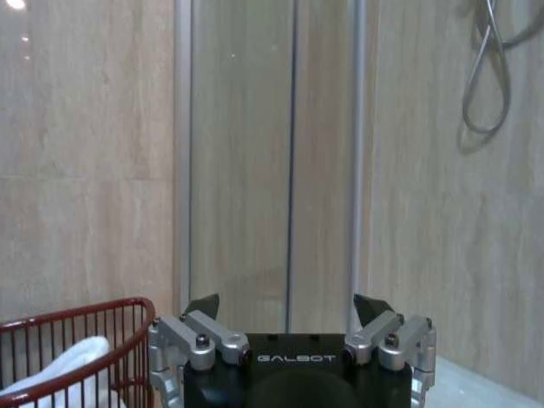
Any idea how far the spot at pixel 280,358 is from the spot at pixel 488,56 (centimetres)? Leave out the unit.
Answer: 111.0
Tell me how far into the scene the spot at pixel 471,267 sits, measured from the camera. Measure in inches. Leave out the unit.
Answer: 36.3
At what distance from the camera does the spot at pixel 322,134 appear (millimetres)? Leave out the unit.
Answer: 1014
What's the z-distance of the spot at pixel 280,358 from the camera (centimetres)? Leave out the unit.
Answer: 14.0
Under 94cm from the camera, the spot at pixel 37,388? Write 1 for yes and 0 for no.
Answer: 1
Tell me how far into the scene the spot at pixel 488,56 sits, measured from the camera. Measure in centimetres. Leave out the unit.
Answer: 90.6
